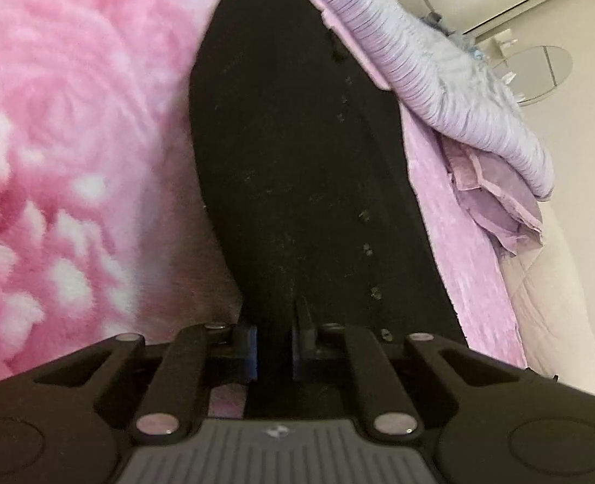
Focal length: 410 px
> Of the two, the striped lilac bolster at pixel 372,20 and the pink floral blanket at pixel 13,124, which is closest to the camera?
Options: the pink floral blanket | the striped lilac bolster
the pink floral blanket
> Please tell me the depth of the folded lilac cloth at pixel 497,200 as seen from the camera.
Options: 1120 millimeters | 471 millimeters | 726 millimeters
1120 millimeters
> Point 554,342 is further than point 321,376 by how much?
Options: 4318 millimeters | 2053 millimeters | 9085 millimeters | 976 millimeters
976 millimeters
> How far off is point 109,225 from whoever took this picture?
Options: 283 millimeters | 152 millimeters | 82 millimeters
152 millimeters
> Estimate how far from the lens point 190,386 is.
Options: 44 millimeters | 76 millimeters
76 millimeters
> Camera distance of point 541,91?
Options: 1008 millimeters | 1704 millimeters
1704 millimeters
> I want to know how far point 44,292 is from the camera.
Options: 265 millimeters | 176 millimeters | 400 millimeters | 117 millimeters
117 millimeters
